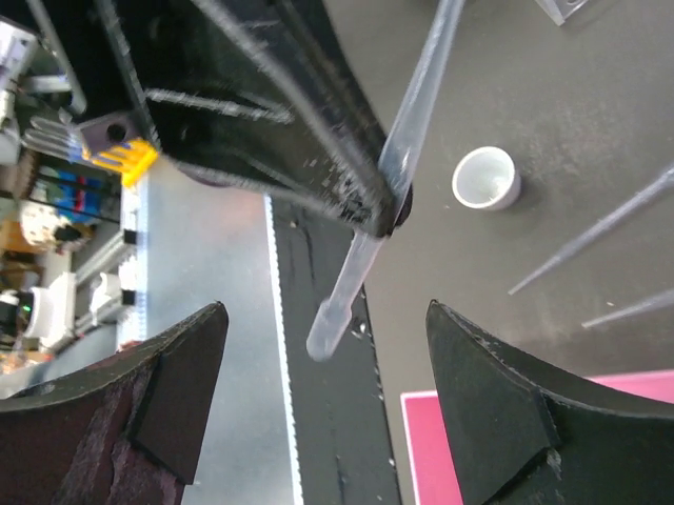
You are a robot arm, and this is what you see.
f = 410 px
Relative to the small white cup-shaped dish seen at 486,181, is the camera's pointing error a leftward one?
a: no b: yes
b
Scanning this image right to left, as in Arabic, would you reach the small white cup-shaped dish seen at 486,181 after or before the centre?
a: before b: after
a
